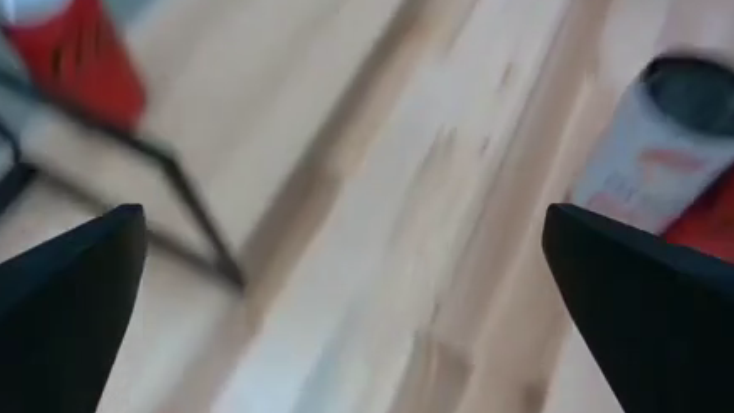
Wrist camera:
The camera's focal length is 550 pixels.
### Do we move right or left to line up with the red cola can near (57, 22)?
Left.

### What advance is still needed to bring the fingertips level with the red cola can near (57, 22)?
Roughly 22.5 centimeters.

